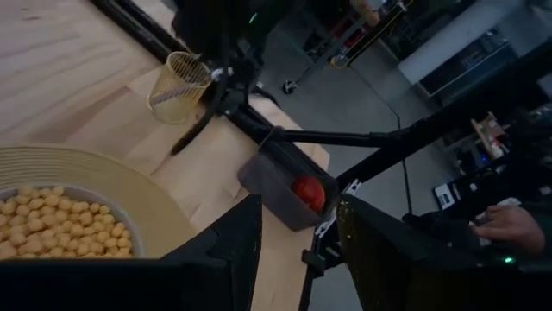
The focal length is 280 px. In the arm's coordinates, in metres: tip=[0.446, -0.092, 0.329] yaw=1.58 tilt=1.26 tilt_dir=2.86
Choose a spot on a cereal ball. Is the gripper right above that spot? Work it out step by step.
Cereal ball: at (23, 210)
Spot straight below the gripper: below the picture
Error right in the picture: about -0.107 m
Error up in the picture: about 0.088 m
Picture right, in the arm's axes = (cos(yaw), sin(yaw)) = (cos(1.58), sin(1.58)) = (-0.009, 1.000)
Picture up, in the arm's axes = (-sin(yaw), cos(yaw)) = (-1.000, -0.009)
Move = error right * picture right + error up * picture up = -0.107 * (-0.009, 1.000) + 0.088 * (-1.000, -0.009) = (-0.087, -0.108) m
Goal = tip + move = (0.446, -0.092) + (-0.087, -0.108) = (0.359, -0.200) m
Length of the move = sqrt((-0.087)^2 + (-0.108)^2) = 0.139 m
Lined up (within 0.02 m)? 0.139 >= 0.02, so no
